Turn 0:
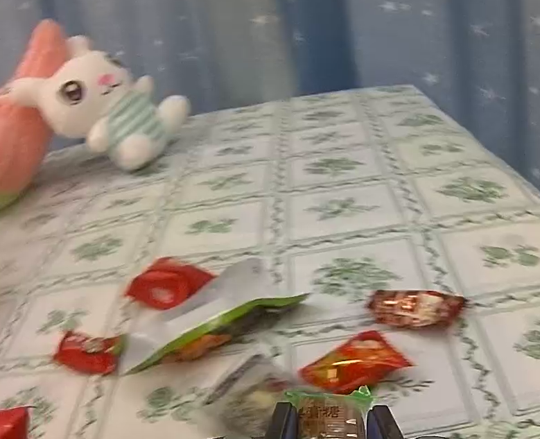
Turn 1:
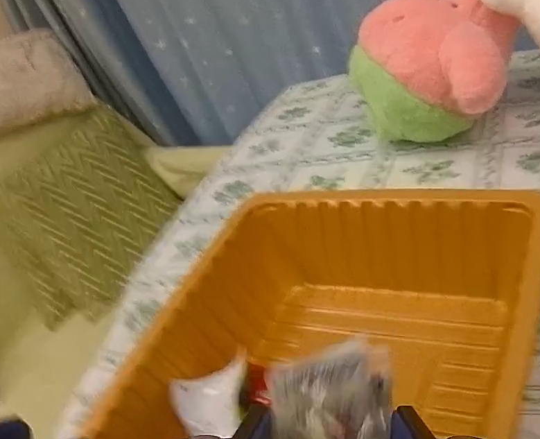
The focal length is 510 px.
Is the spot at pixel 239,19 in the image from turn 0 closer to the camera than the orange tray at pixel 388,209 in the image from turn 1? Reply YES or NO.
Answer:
NO
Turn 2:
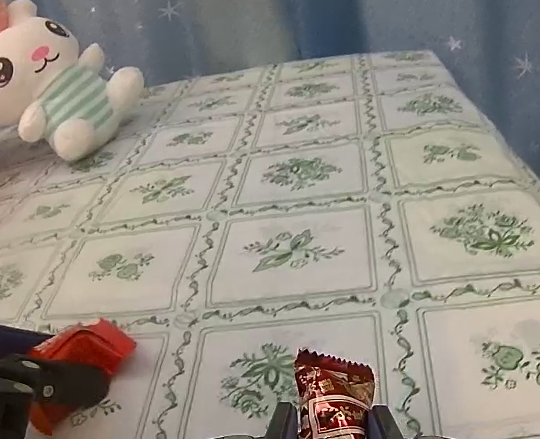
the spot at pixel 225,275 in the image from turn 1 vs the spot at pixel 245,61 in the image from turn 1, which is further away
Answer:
spot at pixel 245,61 in the image from turn 1
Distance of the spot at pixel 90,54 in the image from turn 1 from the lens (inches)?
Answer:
50.1
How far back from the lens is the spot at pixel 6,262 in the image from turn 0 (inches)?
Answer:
17.0
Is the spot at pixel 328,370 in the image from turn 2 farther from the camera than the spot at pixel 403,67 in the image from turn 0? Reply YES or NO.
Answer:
NO
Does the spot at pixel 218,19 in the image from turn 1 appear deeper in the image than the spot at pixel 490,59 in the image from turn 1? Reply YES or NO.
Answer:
YES
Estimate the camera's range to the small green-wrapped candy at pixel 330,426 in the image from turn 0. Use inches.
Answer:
4.9
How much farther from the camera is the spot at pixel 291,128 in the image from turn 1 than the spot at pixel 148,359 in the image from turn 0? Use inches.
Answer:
14.2
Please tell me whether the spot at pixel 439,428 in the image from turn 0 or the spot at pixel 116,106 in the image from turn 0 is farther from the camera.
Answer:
spot at pixel 116,106 in the image from turn 0
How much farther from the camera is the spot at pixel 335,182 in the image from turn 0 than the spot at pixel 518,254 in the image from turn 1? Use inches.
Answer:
6.3
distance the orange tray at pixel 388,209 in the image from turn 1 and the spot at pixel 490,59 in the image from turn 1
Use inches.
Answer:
6.3
